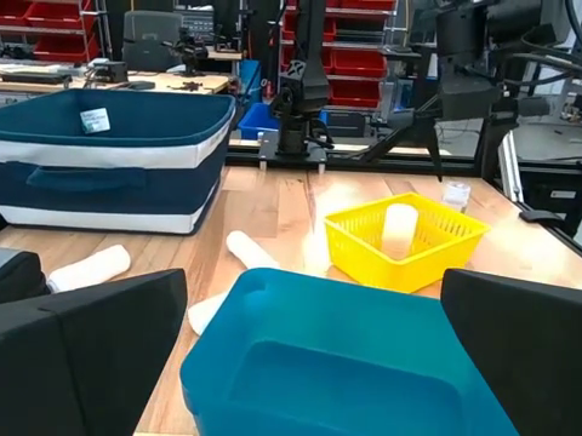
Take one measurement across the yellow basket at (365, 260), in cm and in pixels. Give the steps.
Actual size: about 16.7 cm
Opposite edges: (333, 262), (483, 223)
Apparent size = sqrt((483 - 333)^2 + (262 - 223)^2) = 155 px
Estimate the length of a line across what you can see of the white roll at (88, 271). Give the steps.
Actual size: about 7.8 cm
Opposite edges: (51, 288), (128, 255)
Apparent size = sqrt((128 - 51)^2 + (288 - 255)^2) = 84 px
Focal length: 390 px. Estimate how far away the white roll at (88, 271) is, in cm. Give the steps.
Distance = focal length * actual size / apparent size = 390 * 7.8 / 84 = 36.2 cm
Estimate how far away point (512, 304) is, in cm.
7.8
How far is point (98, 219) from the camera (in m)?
0.464
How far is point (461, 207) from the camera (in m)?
0.561
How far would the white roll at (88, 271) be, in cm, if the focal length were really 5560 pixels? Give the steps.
Distance = focal length * actual size / apparent size = 5560 * 7.8 / 84 = 516.3 cm
